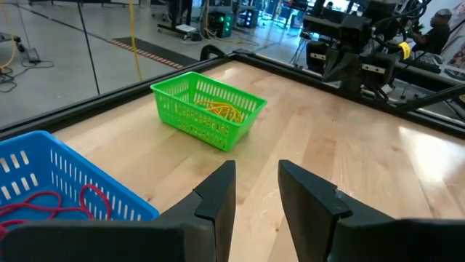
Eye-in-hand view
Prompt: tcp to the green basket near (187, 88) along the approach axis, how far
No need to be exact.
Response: ~0.33 m.

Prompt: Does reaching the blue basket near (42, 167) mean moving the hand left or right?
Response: Left.

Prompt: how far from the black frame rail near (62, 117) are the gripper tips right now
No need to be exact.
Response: ~0.31 m.

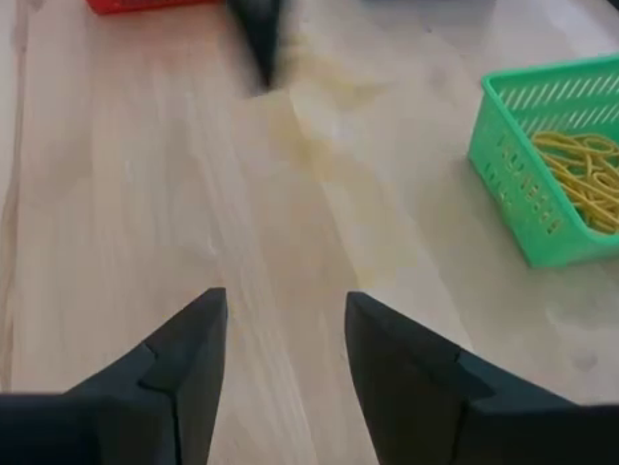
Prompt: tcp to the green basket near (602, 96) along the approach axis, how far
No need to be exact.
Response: ~0.18 m.

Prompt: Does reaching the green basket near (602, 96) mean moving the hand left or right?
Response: Right.

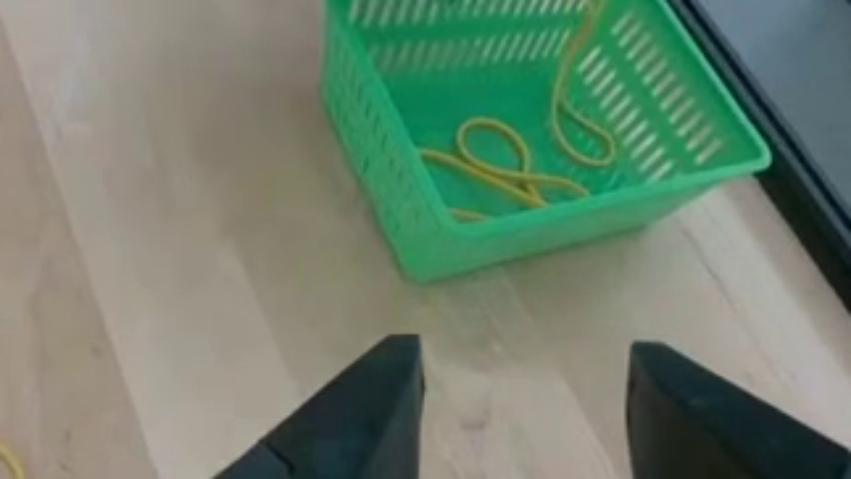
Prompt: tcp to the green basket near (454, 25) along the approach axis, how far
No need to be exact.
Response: ~0.25 m.

